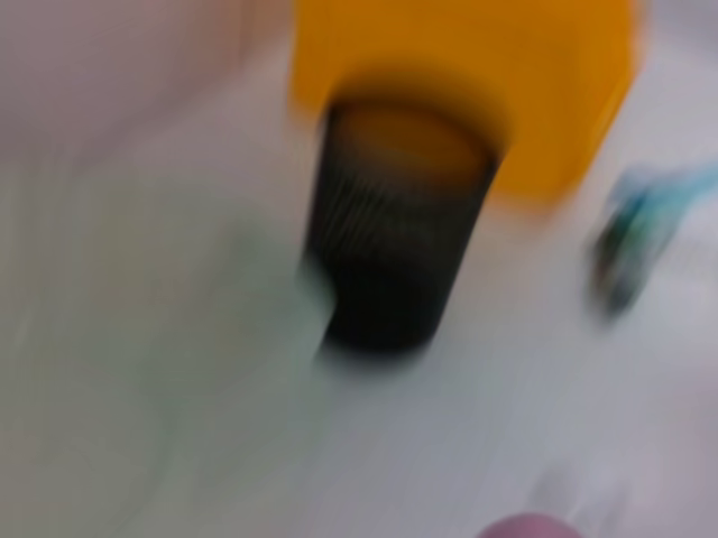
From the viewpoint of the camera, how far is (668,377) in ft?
1.138

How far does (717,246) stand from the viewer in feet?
1.404

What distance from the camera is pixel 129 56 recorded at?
0.433 m

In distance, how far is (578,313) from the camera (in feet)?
1.218

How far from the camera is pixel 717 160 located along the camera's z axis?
1.650 ft

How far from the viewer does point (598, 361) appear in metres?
0.348

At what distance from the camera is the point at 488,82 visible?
40.8 centimetres

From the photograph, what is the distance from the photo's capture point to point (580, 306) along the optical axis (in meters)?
0.375
